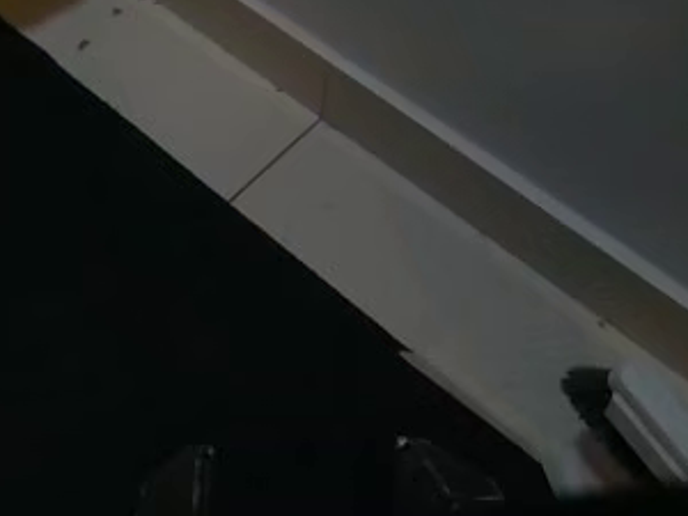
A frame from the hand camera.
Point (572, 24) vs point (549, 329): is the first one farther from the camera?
no
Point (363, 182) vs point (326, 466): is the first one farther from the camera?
yes
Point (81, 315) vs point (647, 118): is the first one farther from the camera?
yes
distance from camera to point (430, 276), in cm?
~92.7 centimetres
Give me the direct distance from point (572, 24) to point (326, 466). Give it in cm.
~40.6 centimetres
